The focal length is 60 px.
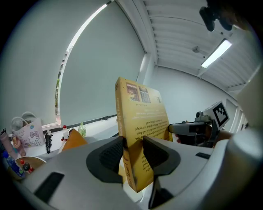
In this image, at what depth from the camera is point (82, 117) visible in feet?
2.39

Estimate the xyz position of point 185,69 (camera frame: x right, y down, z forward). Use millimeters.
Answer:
(2254, -1532, 1909)

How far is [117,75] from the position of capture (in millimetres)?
1056

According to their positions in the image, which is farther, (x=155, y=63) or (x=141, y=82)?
(x=155, y=63)

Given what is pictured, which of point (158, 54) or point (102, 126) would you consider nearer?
point (102, 126)

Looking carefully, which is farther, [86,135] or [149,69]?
[149,69]

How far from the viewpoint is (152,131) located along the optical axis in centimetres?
11.4

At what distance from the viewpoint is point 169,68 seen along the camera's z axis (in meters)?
2.23

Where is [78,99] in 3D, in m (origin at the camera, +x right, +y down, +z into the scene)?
(-0.647, -0.081, 0.615)

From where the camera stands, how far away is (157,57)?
201.1 centimetres

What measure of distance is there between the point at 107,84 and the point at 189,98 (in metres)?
2.95

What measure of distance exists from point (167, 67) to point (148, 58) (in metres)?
1.12

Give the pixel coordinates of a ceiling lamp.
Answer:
[217,53]

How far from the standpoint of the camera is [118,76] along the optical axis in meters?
1.10

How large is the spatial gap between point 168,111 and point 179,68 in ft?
6.26

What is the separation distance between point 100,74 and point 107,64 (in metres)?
0.19

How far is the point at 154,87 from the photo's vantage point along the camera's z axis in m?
2.55

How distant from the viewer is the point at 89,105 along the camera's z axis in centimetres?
77.1
